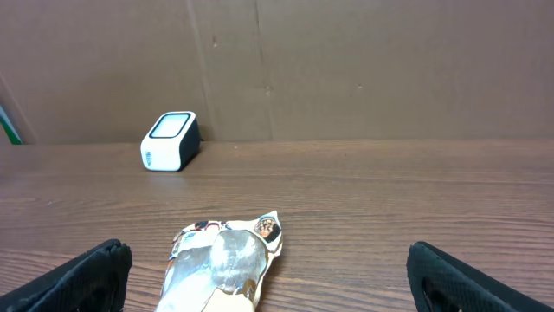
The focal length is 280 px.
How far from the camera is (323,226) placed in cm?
37.4

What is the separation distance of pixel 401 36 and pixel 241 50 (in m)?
0.309

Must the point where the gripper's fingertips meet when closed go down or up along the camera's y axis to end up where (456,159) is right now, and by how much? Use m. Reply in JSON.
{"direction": "up", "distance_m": 0.026}

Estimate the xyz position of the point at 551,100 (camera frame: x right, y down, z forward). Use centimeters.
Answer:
(49.6, -9.8, 49.8)

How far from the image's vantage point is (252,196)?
0.456 meters

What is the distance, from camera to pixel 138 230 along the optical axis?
0.409 metres

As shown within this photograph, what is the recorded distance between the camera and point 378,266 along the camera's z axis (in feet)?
1.005

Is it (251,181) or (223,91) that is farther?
(223,91)

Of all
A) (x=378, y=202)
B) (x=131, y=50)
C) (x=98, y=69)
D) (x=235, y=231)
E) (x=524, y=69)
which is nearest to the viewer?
(x=235, y=231)

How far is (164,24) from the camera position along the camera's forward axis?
0.594m

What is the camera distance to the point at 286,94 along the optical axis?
0.602 m

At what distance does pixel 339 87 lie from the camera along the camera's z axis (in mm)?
571

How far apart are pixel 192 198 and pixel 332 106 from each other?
33.5 cm

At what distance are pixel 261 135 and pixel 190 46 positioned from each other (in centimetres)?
24.8

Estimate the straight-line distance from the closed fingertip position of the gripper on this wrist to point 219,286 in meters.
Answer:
0.194

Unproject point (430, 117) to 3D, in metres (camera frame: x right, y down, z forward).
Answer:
(0.311, -0.074, 0.556)

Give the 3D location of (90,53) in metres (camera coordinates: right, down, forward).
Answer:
(-0.445, -0.245, 0.672)

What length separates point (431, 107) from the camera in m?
0.548

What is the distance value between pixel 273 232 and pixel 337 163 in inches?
9.63

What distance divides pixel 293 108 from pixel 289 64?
0.094 m

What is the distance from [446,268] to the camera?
0.077m

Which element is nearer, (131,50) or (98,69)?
(131,50)

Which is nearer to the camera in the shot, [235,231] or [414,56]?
[235,231]

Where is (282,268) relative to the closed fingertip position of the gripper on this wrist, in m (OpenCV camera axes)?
(0.009, 0.094, 0.223)

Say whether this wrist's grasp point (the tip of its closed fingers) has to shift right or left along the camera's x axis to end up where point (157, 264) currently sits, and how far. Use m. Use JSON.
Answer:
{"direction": "left", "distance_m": 0.143}

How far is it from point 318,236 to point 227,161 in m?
0.287

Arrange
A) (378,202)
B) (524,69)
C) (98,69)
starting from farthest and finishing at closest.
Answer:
1. (98,69)
2. (524,69)
3. (378,202)
